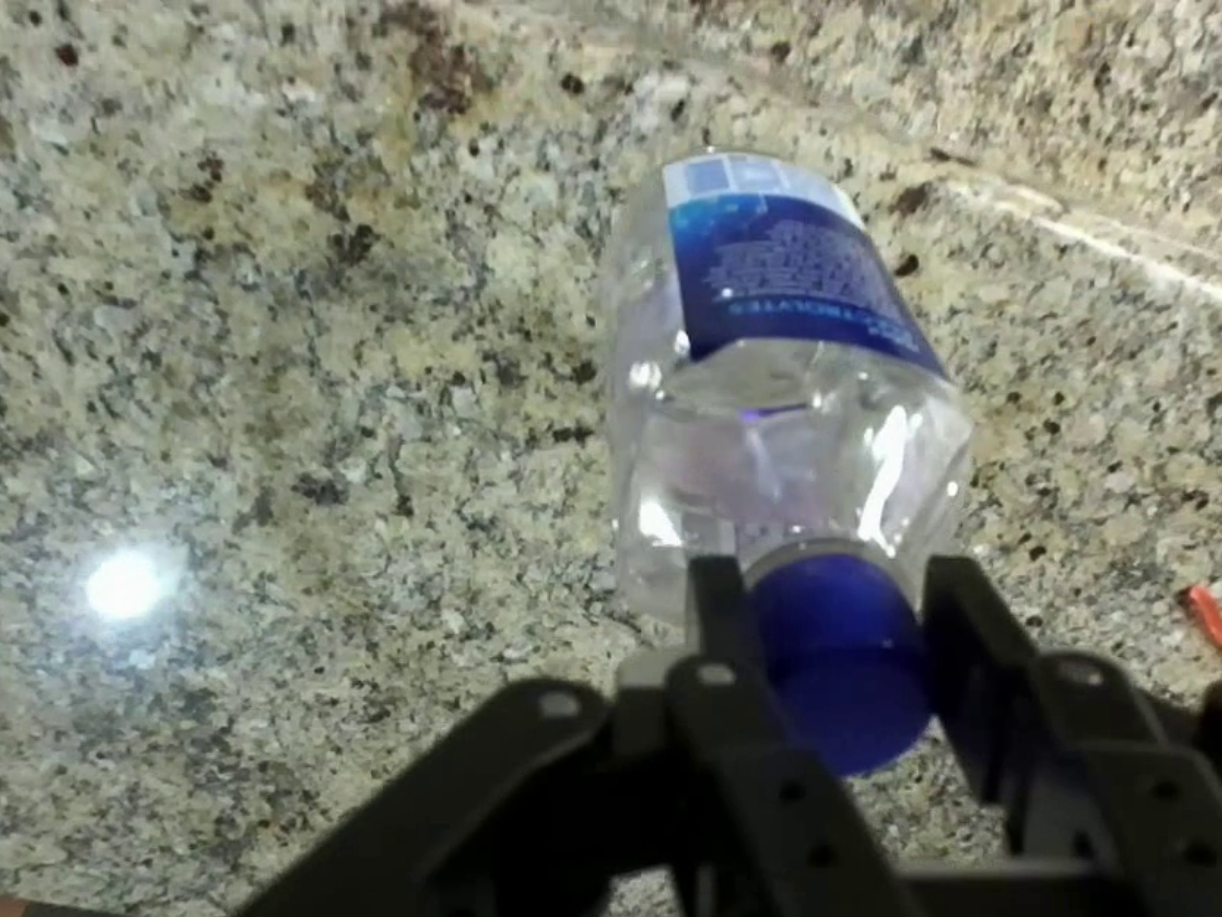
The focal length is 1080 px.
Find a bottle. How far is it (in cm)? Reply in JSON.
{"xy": [788, 420], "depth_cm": 18.7}
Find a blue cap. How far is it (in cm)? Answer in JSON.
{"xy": [839, 628], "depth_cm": 15.8}
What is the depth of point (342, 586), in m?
0.454
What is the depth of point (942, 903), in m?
0.093
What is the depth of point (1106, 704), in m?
0.122
